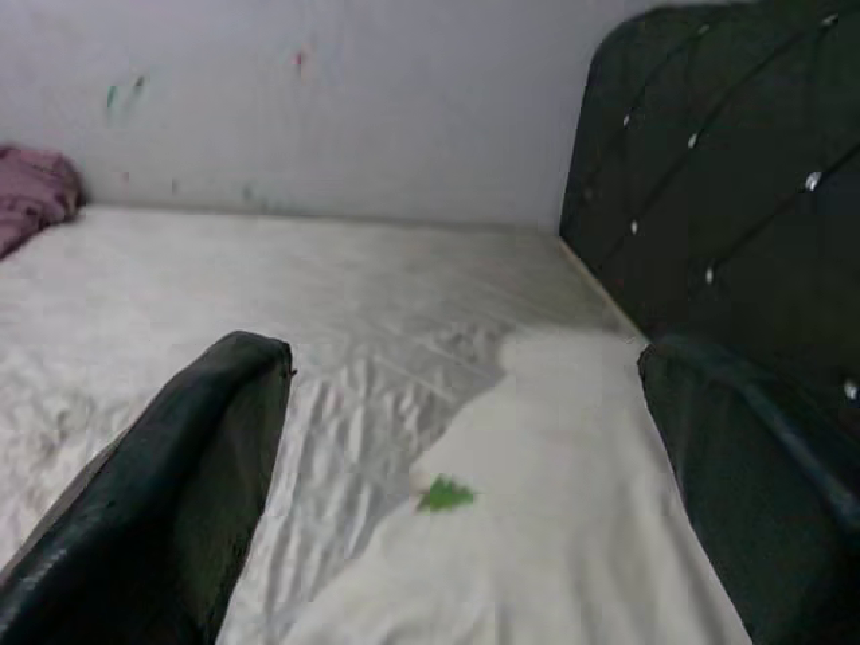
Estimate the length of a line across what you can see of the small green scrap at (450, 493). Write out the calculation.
Physical span ≈ 4.0 cm
Edge pixels: (425, 493), (473, 493)
Span in pixels = 473 − 425 = 48 px
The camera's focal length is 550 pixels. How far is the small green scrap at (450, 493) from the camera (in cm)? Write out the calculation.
Depth = focal length × physical span / span in pixels = 550 × 4.0 / 48 = 45.8 cm
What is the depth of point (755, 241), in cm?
70.9
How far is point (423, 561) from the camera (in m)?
0.388
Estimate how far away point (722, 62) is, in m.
0.793
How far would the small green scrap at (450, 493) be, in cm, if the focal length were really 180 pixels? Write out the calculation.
Depth = focal length × physical span / span in pixels = 180 × 4.0 / 48 = 15.0 cm
